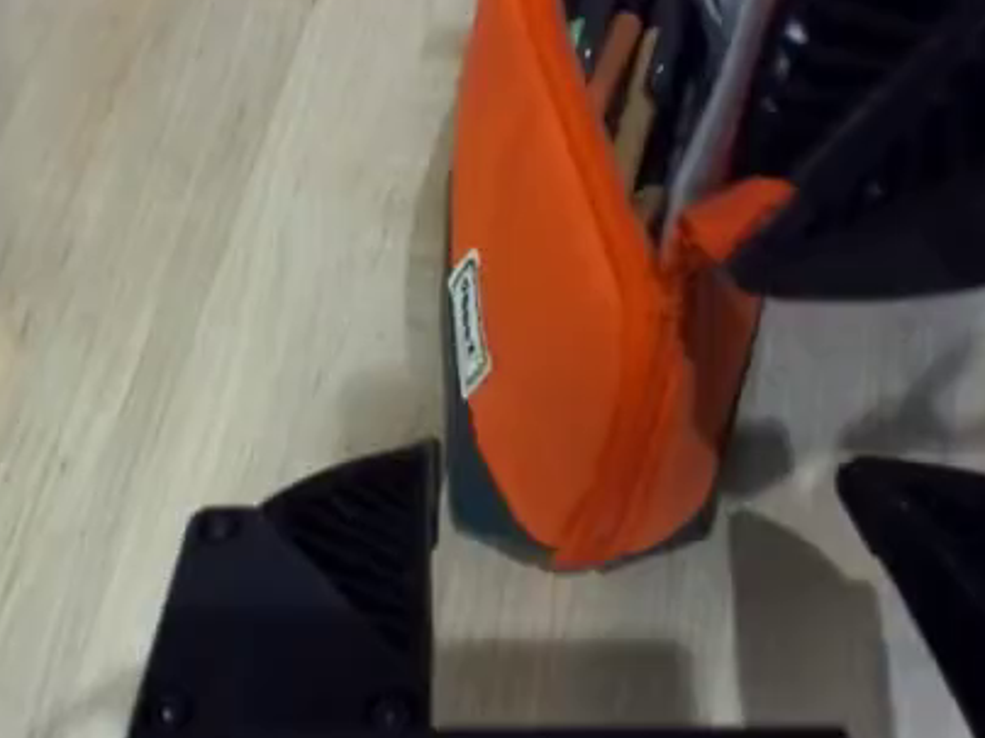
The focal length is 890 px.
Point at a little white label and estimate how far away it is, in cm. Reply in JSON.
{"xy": [474, 356], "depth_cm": 24.8}
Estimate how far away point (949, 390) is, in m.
0.29
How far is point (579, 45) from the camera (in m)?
0.29
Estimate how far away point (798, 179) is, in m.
0.15
